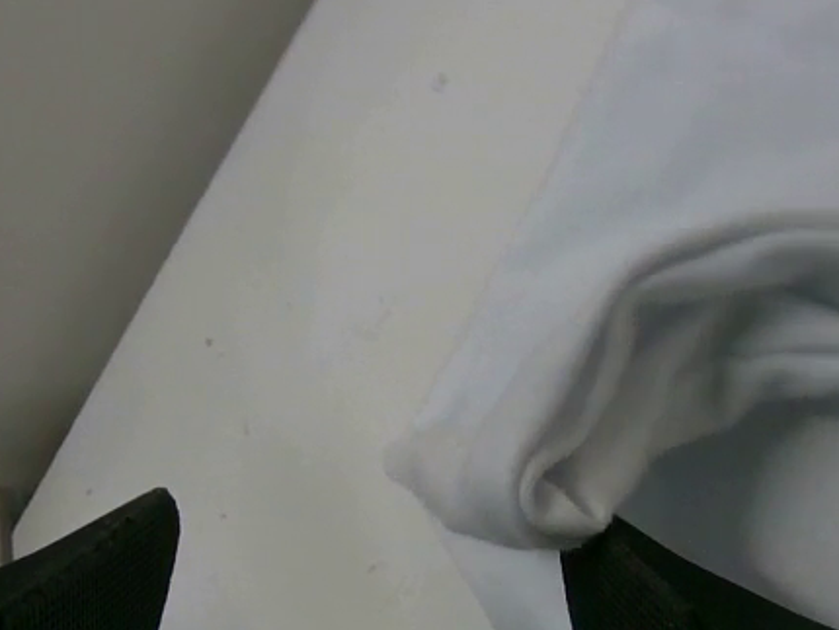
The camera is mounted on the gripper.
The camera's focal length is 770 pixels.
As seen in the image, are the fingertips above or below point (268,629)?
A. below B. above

B. above

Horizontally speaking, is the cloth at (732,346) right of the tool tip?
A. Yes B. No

A. Yes

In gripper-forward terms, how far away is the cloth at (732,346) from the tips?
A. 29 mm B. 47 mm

A. 29 mm

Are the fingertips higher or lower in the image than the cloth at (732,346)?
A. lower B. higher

A. lower

